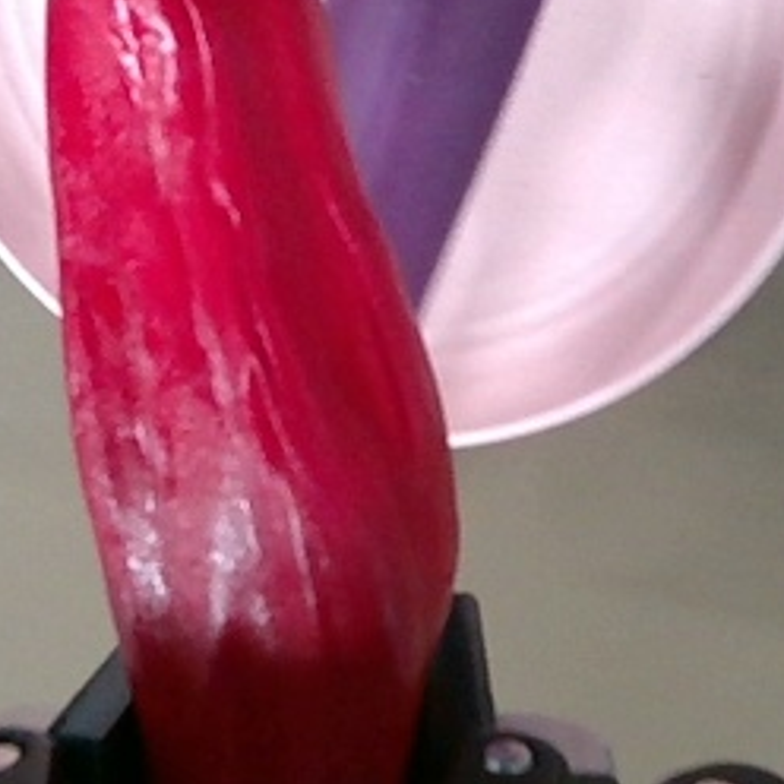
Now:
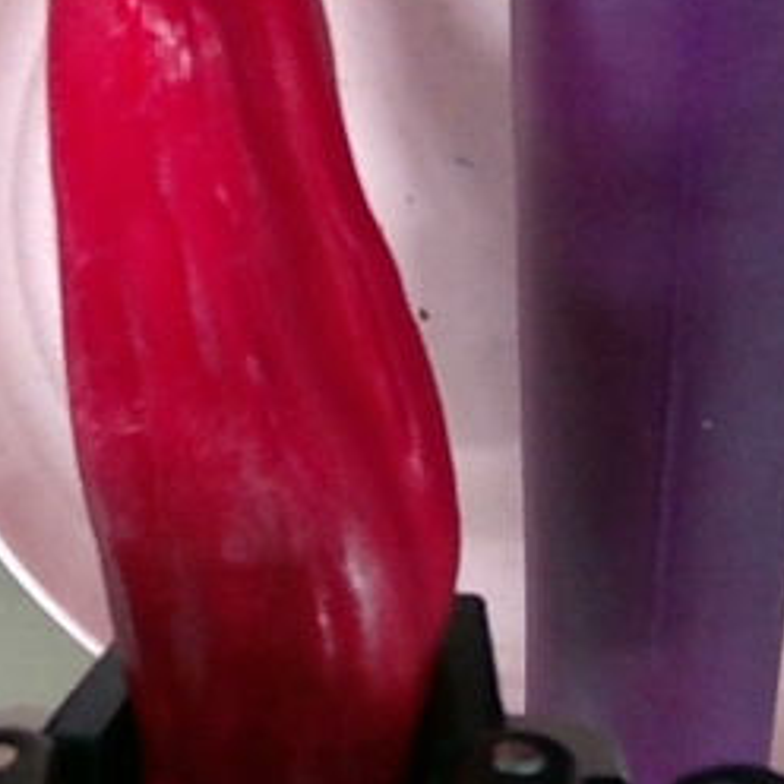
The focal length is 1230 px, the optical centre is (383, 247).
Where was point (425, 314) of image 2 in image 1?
hidden
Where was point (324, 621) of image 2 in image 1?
moved
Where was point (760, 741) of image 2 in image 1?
hidden
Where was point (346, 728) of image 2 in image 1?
moved
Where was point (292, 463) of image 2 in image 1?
moved
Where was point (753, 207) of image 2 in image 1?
out of view
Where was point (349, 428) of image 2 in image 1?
moved
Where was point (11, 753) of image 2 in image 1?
on the gripper
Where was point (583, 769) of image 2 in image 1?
on the gripper
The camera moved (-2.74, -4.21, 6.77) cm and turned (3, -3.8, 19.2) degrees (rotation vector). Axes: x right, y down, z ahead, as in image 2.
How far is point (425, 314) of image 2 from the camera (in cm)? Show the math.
In image 1: hidden, so can't triangulate
Depth by eye ~ 20.5 cm
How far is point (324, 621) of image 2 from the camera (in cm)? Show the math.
In image 1: it moved, so can't triangulate
Depth by eye ~ 11.6 cm
